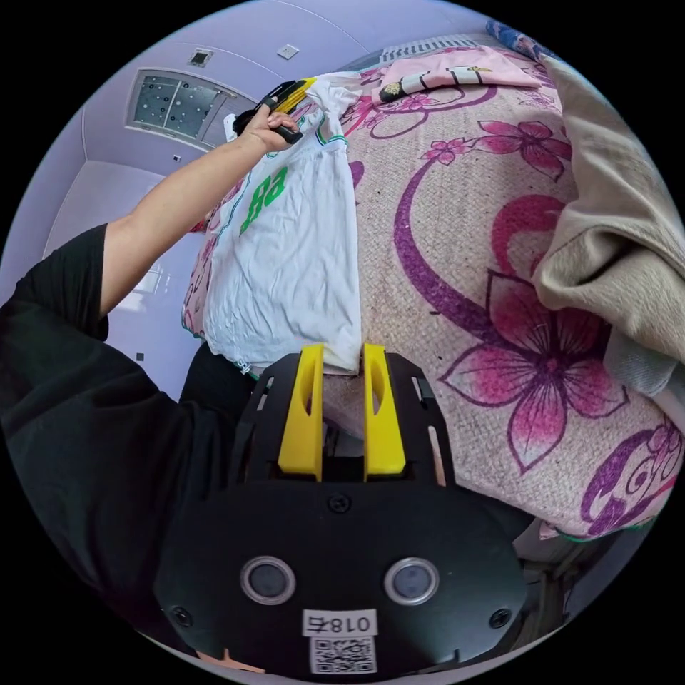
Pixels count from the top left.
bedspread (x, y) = (464, 250)
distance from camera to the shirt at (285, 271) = 0.25m
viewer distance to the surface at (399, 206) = 0.16m
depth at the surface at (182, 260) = 1.74m
